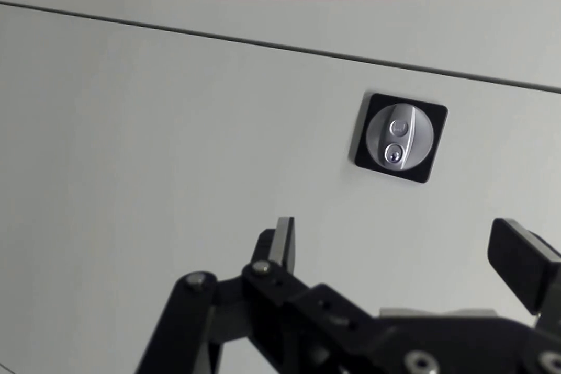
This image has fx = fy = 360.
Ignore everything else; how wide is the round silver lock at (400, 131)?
Roughly 75 mm

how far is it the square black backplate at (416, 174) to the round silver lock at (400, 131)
Roughly 51 mm

